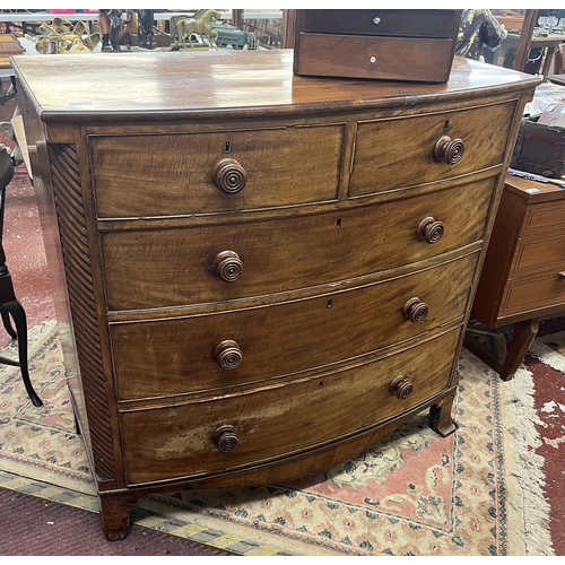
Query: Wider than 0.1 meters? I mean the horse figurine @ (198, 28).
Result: yes
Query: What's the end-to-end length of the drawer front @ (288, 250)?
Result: Maybe 0.89 meters.
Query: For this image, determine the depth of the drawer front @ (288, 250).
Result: 2.00 meters, roughly.
